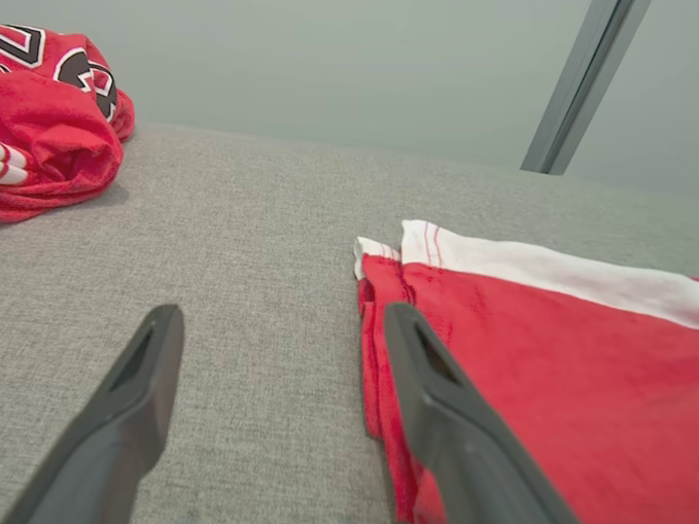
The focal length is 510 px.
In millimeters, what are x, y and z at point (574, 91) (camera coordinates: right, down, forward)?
(276, -212, 660)

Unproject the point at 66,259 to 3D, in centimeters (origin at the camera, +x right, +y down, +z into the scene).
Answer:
(-12.8, -0.1, 22.1)

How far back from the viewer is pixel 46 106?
239 millimetres

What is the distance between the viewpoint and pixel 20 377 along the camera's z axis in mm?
171

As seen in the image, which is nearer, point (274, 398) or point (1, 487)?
point (1, 487)

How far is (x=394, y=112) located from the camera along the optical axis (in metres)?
0.665

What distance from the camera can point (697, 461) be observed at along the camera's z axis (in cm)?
16.5

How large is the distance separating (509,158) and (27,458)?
672 millimetres

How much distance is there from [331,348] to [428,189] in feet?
0.554

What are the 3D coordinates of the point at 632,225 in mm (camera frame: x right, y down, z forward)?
(181, -24, 352)

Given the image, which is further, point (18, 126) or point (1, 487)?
point (18, 126)

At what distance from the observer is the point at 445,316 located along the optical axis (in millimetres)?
208

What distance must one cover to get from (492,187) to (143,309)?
254 mm

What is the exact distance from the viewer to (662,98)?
0.672 m

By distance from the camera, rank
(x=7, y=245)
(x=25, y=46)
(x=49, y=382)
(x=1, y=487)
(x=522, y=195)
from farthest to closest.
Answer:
(x=522, y=195), (x=25, y=46), (x=7, y=245), (x=49, y=382), (x=1, y=487)

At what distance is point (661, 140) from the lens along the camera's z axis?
0.709 meters

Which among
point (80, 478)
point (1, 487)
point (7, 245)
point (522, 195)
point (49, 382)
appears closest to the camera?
point (80, 478)

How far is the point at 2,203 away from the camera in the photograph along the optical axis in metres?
0.232

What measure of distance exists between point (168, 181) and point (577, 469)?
0.245m

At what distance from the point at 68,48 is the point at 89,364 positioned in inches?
7.67

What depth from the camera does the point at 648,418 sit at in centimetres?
17.9

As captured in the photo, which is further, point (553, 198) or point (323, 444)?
point (553, 198)

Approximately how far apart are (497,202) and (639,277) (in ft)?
0.377
